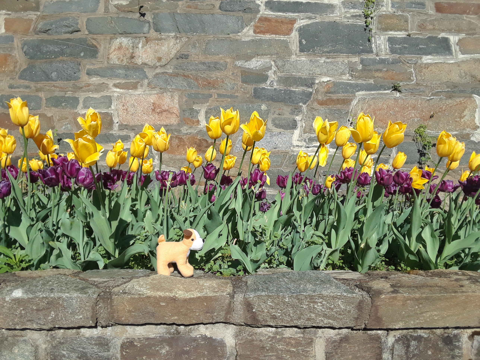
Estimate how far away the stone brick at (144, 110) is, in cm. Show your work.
Edge pixels: (116, 110), (178, 107)
True span ≈ 35.1 cm
Apparent span = √((178 − 116)² + (110 − 107)²) = 62 px
Focal length ≈ 420 px
Distance = focal length × true span / apparent span = 420 × 35.1 / 62 = 237.8 cm
